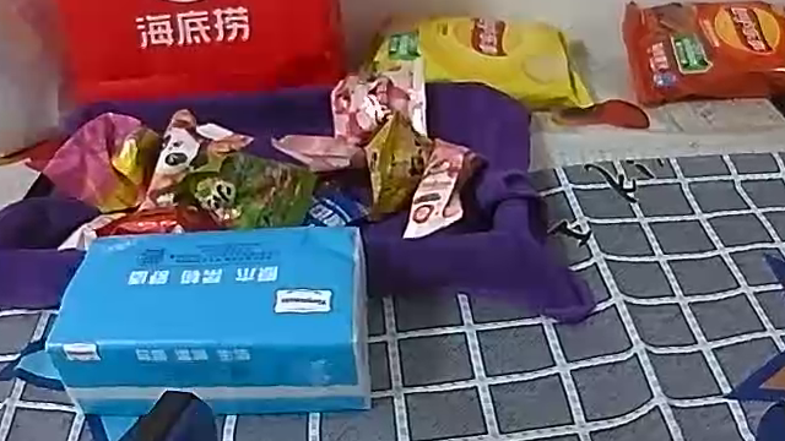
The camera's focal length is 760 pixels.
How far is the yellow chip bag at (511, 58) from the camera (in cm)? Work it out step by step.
Physical size ≈ 16.6 cm
Opposite edges: (389, 29), (578, 75)
Apparent size = √((578 − 389)² + (75 − 29)²) = 195 px
Depth = focal length × physical size / apparent size = 760 × 16.6 / 195 = 64.7 cm
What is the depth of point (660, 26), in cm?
66.7
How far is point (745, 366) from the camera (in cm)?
38.2
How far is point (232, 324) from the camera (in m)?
0.330
